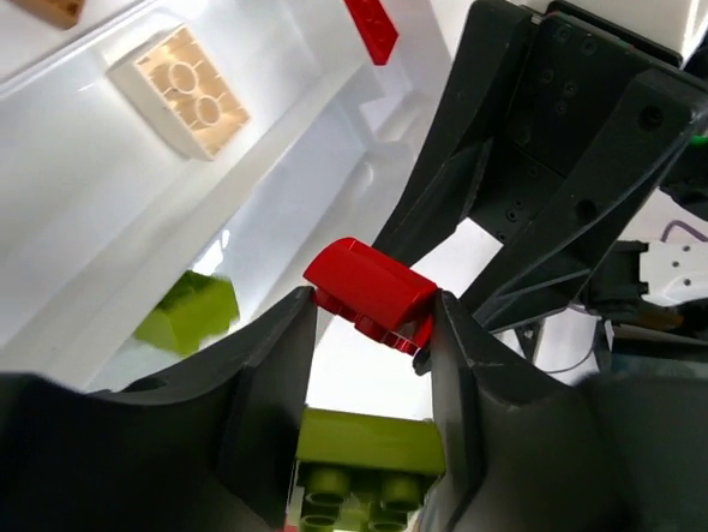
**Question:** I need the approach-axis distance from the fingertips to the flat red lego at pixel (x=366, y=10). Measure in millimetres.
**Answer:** 228 mm

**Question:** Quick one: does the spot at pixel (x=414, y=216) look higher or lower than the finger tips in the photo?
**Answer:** Higher

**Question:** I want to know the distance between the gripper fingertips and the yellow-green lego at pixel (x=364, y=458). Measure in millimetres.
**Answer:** 60 mm

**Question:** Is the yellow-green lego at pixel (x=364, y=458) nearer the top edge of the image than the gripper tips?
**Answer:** No

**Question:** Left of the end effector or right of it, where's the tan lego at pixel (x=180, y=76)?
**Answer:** Left

